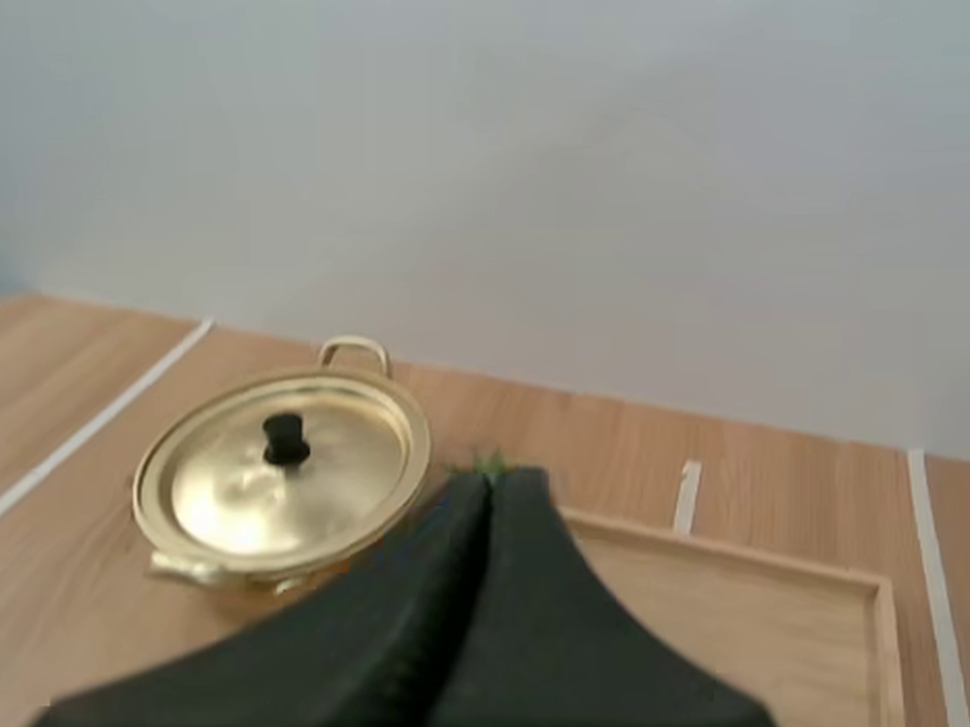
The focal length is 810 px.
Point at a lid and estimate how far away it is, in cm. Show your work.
Pixel: (288, 471)
Edges: (152, 540), (419, 409)
Size in pixels = sqrt((419 - 152)**2 + (540 - 409)**2) = 297 px
Real size ~ 16.7 cm
Depth = focal length * real size / size in pixels = 810 * 16.7 / 297 = 45.5 cm
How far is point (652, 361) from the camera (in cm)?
63.6
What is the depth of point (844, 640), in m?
0.462
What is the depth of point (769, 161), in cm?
53.5
